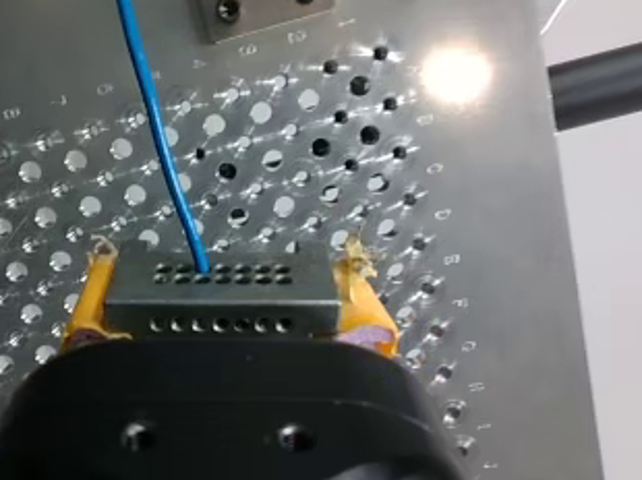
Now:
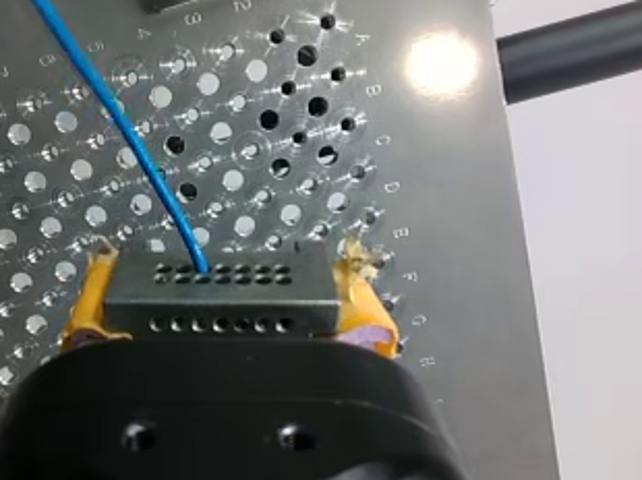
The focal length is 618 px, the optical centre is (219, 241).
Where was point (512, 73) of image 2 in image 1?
[562, 101]
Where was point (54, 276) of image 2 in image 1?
hidden
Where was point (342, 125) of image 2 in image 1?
[394, 153]
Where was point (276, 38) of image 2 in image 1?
[329, 69]
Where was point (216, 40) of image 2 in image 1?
[270, 71]
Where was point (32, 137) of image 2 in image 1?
[87, 163]
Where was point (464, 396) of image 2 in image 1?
[510, 421]
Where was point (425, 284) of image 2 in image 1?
[474, 307]
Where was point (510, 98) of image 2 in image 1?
[561, 125]
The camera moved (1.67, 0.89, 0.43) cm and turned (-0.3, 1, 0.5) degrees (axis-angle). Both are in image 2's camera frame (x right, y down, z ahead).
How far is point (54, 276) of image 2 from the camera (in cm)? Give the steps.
Same point in image 1: hidden, so can't triangulate
Depth by eye ≈ 27.0 cm
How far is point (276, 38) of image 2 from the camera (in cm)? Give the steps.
Same point in image 1: (329, 69)
Lens distortion: small
Corrected for the turn = (329, 69) rotated by (0.3, -1, -0.5) degrees = (317, 65)
Shift in x = 317 - 276 = 41 px
Pixels from centre = 317 - 219 = 98 px
Depth = (focal length · move right - pixels from centre · move ahead) / shift = (618 · 1.67 - 98 · 0.43) / 41 = (1032.06 - 42.14) / 41 = 989.92 / 41 = 24.1 cm
